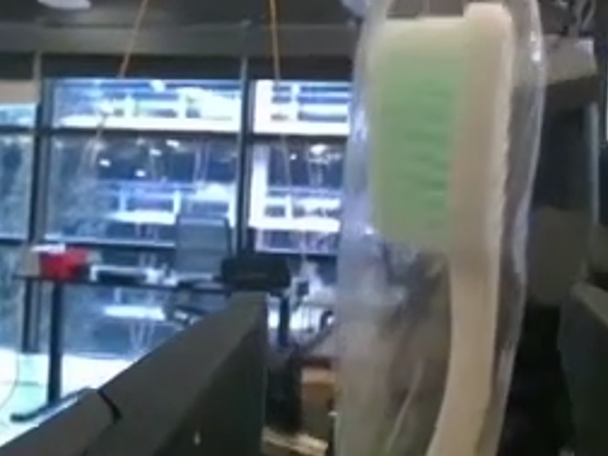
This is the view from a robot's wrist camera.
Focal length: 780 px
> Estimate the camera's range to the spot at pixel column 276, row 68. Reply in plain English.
The distance from the camera to the spot at pixel column 276, row 68 is 186.7 in.
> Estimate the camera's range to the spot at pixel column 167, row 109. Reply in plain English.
The distance from the camera to the spot at pixel column 167, row 109 is 192.7 in.
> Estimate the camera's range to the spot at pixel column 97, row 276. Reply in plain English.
The distance from the camera to the spot at pixel column 97, row 276 is 187.9 in.
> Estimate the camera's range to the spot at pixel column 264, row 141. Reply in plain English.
The distance from the camera to the spot at pixel column 264, row 141 is 187.7 in.
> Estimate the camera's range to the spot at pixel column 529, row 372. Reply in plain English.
The distance from the camera to the spot at pixel column 529, row 372 is 8.6 in.
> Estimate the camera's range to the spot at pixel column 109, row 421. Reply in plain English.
The distance from the camera to the spot at pixel column 109, row 421 is 2.7 in.
